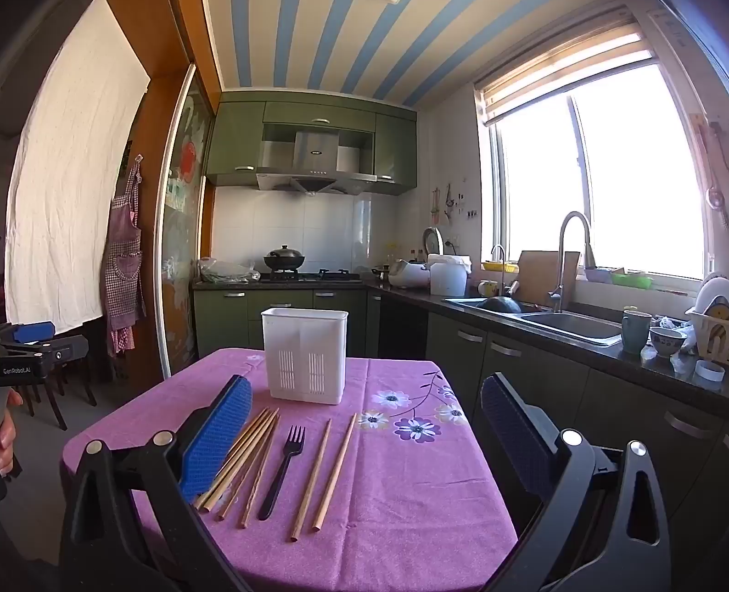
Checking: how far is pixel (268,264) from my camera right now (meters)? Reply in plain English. Somewhere near 2.07 metres.
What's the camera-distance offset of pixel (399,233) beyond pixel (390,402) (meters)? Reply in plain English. My estimate is 2.12 metres.
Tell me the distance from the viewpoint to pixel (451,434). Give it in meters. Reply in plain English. It's roughly 0.37 metres from the lens.
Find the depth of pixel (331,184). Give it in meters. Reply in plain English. Pixel (331,184) sits about 2.16 metres away.
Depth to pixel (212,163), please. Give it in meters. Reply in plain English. Roughly 1.77 metres.
